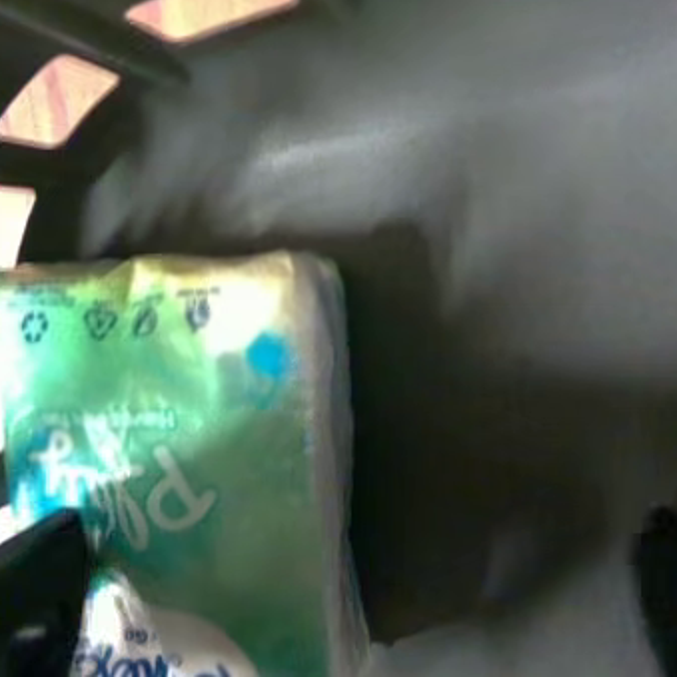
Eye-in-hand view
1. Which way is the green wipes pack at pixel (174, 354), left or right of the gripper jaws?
It's left for the green wipes pack at pixel (174, 354).
